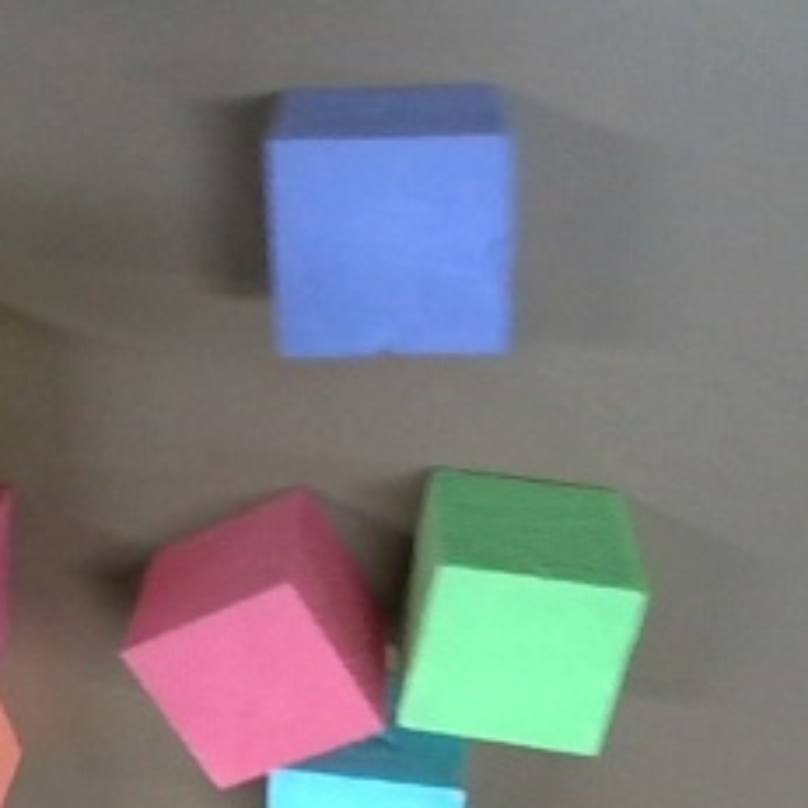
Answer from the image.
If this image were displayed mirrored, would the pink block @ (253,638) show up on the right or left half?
right

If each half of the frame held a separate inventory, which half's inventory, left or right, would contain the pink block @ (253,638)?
left

